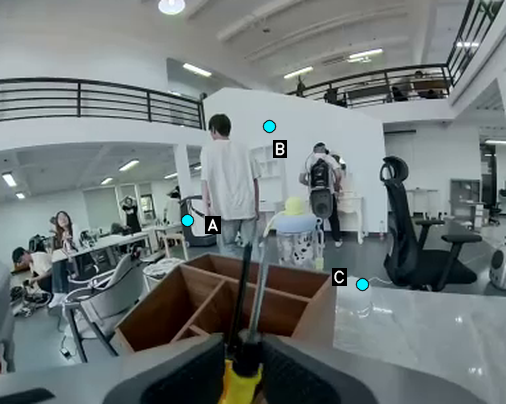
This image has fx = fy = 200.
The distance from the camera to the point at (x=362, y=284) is 0.3m.
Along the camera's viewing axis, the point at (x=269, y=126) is 4.1m out.
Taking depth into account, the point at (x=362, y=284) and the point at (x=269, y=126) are 4.2m apart.
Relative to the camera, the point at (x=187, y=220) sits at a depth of 3.8m.
